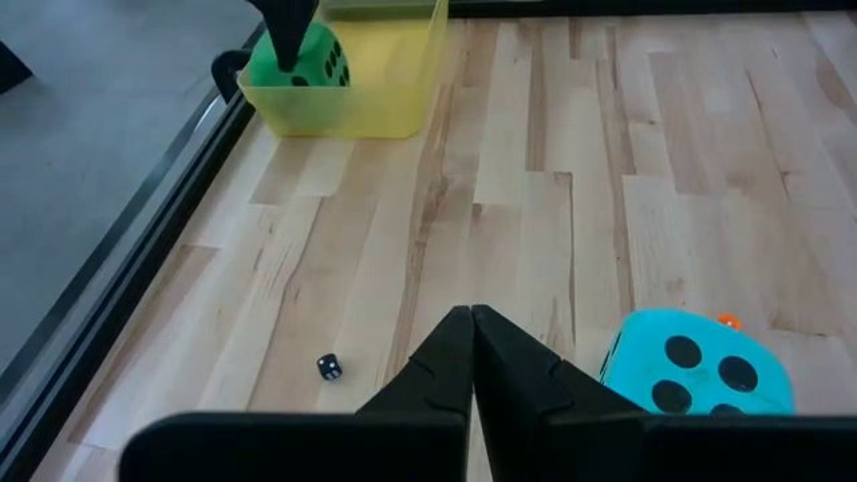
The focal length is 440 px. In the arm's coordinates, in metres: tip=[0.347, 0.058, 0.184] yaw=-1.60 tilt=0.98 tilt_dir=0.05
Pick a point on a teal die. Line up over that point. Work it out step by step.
Teal die: at (696, 368)
Spot straight below the gripper: (486, 463)
Offset right in the image ≈ 0.106 m
Offset up in the image ≈ 0.026 m
Image right, in the arm's axes = (cos(yaw), sin(yaw)) = (cos(-1.60), sin(-1.60)) = (-0.029, -1.000)
Image up, in the arm's axes = (-sin(yaw), cos(yaw)) = (1.000, -0.029)
Move = offset right × image right + offset up × image up = 0.106 × (-0.029, -1.000) + 0.026 × (1.000, -0.029) = (0.023, -0.107) m
Target = tip + move = (0.347, 0.058) + (0.023, -0.107) = (0.370, -0.049) m
Length of the move = √(0.023² + (-0.107)²) = 0.109 m
Already lined up (within 0.02 m)? 0.109 ≥ 0.02, so no
